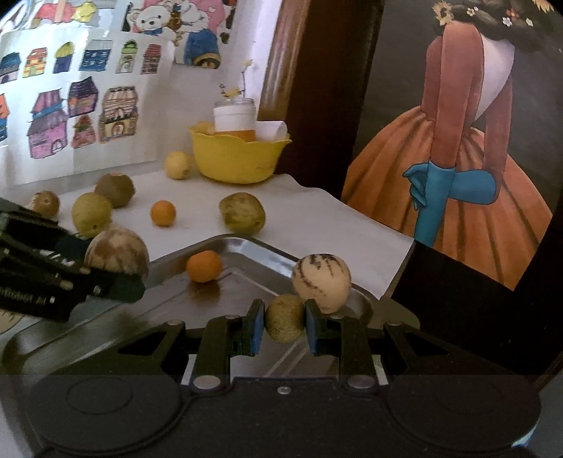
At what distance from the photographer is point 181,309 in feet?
0.686

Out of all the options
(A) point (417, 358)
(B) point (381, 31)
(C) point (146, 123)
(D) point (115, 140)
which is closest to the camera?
(A) point (417, 358)

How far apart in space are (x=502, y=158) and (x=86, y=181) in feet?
2.946

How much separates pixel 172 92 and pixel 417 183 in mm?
619

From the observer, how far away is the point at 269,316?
128 mm

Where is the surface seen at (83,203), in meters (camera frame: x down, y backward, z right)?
(-0.046, -0.240, -0.234)

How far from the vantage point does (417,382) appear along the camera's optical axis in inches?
2.01

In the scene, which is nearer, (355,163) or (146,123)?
(146,123)

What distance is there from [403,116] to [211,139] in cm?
48.4

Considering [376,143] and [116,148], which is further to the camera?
[376,143]

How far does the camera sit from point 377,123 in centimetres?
62.3

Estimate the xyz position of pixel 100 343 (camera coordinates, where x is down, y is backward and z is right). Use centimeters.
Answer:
(7.7, -15.5, -14.1)

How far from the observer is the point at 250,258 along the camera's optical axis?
0.296 metres

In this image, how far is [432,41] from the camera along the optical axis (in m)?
0.442

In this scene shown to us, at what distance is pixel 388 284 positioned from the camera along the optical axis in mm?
307

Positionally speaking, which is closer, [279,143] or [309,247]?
[309,247]

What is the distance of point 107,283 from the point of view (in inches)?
5.23

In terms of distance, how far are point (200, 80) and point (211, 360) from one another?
22.85 inches

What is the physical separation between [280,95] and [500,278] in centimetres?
73.3

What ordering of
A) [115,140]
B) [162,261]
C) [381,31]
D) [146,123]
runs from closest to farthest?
[162,261] → [115,140] → [146,123] → [381,31]

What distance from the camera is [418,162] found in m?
0.593

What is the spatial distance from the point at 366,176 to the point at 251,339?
2.246 feet

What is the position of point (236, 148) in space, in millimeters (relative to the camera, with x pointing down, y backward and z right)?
(-160, -425, -80)
